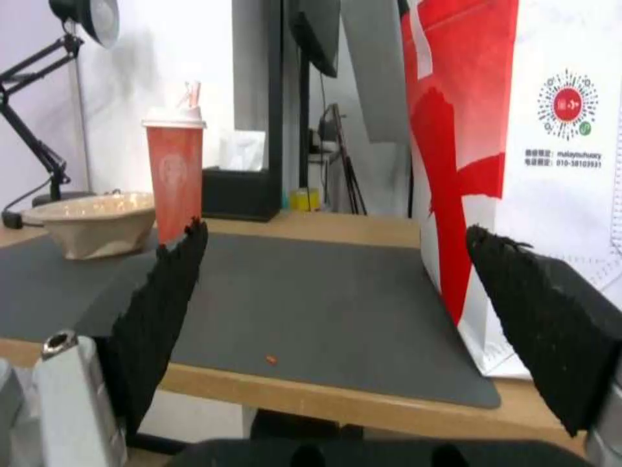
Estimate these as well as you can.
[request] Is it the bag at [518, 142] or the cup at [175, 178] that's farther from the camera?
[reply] Looks like the cup.
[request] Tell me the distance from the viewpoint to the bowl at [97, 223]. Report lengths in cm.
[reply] 51.3 cm or so.
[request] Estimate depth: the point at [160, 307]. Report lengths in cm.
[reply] Estimated at 8.6 cm.
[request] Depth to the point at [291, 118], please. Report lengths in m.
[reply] The camera is 1.449 m from the point at [291, 118].
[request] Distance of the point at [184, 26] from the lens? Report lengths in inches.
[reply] It's 37.2 in away.
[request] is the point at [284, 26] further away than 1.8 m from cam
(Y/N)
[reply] N
